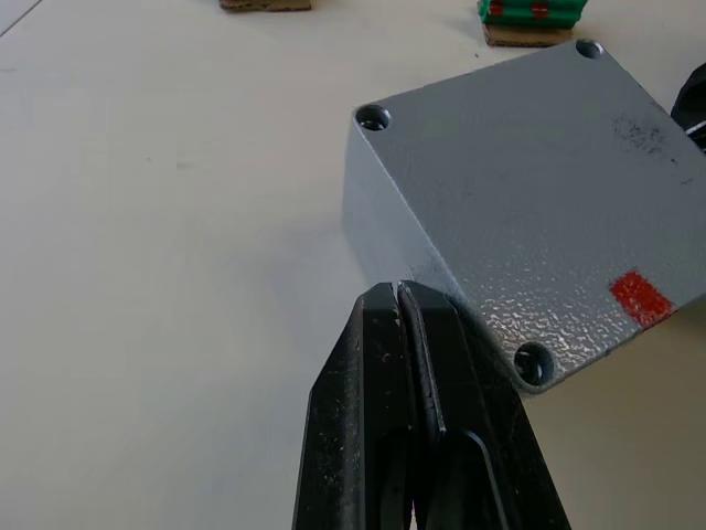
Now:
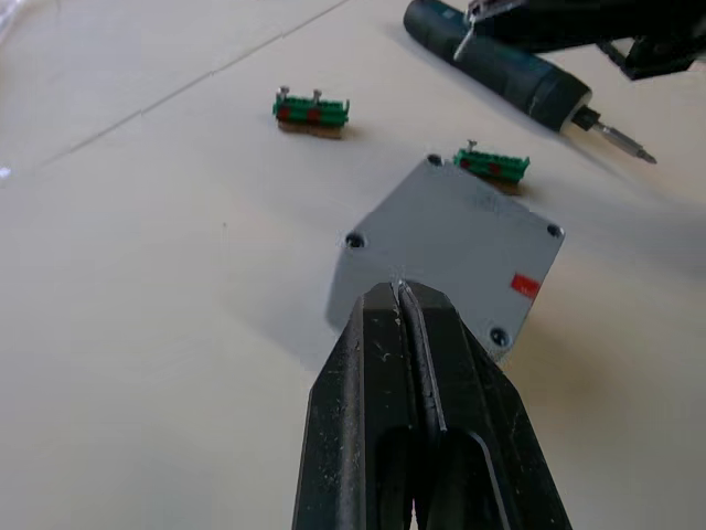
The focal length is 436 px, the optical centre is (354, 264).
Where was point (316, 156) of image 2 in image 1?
[284, 41]
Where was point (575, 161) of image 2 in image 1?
out of view
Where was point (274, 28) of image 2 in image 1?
out of view
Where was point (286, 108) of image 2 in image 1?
out of view
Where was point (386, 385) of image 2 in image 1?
on the gripper
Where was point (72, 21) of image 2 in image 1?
out of view
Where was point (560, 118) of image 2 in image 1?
out of view
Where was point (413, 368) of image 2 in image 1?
on the gripper
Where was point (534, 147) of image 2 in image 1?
out of view
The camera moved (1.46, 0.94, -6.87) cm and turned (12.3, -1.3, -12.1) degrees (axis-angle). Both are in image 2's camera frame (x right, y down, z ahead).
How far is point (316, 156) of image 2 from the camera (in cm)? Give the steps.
Same point in image 1: (284, 41)
Lens distortion: small
With the camera's turn undone = (284, 41) rotated by (-12.3, 1.3, 12.1) degrees = (334, 141)
Parallax in x = 334 - 316 = 18 px
Pixels from centre = 334 - 354 = -20 px
Depth = (focal length × move right - pixels from centre × move ahead) / parallax = (436 × 1.46 - (-20) × (-6.87)) / 18 = (636.56 - 137.4) / 18 = 499.16 / 18 = 27.7 cm
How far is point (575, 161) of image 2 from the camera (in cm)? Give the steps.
Same point in image 1: out of view, so can't triangulate
Depth ≈ 33.1 cm
